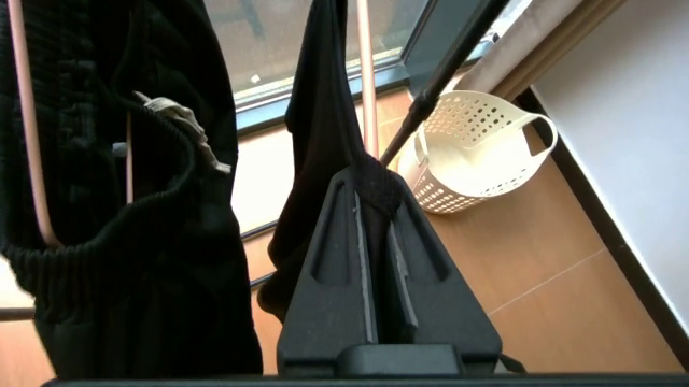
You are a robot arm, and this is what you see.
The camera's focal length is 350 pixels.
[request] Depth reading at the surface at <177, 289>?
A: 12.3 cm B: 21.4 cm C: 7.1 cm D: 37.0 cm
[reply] B: 21.4 cm
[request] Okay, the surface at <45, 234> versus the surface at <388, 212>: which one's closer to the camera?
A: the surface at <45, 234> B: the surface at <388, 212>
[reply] B: the surface at <388, 212>
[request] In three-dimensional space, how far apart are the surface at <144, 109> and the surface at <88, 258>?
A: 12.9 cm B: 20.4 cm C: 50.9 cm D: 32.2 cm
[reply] A: 12.9 cm
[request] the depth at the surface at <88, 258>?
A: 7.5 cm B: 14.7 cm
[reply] B: 14.7 cm
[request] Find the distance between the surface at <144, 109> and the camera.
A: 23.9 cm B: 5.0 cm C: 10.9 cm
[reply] A: 23.9 cm
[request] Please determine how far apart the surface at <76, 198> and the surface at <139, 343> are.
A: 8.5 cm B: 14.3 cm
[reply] A: 8.5 cm
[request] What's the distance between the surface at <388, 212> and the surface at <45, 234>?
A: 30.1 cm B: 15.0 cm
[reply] B: 15.0 cm
